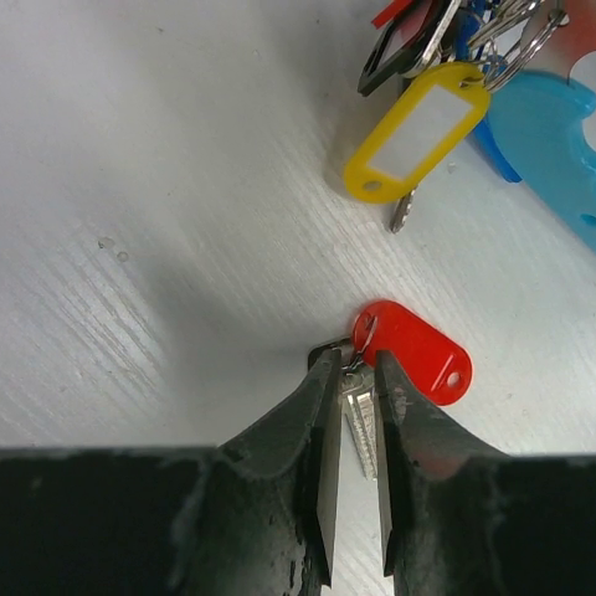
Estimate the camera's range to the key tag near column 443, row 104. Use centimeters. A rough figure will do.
12cm.

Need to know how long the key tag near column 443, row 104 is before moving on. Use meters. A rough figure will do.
0.05m.

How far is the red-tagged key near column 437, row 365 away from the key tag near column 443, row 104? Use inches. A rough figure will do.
3in.

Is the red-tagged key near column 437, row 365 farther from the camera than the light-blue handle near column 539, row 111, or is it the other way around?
The red-tagged key.

